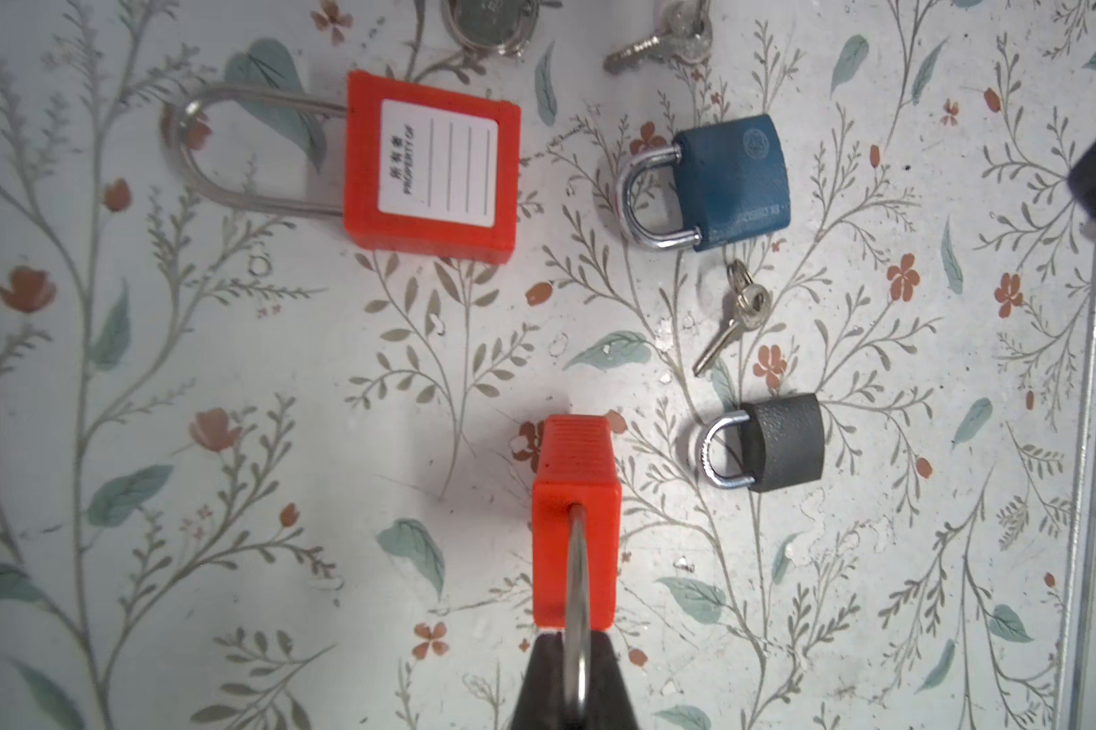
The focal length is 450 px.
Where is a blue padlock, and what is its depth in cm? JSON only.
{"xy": [724, 158], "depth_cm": 15.0}
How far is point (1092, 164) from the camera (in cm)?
8.7
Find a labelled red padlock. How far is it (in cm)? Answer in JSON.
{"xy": [432, 144], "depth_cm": 12.1}
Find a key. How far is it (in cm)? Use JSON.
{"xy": [683, 40], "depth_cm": 15.8}
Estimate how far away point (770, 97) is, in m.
0.169
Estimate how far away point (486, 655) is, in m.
0.153
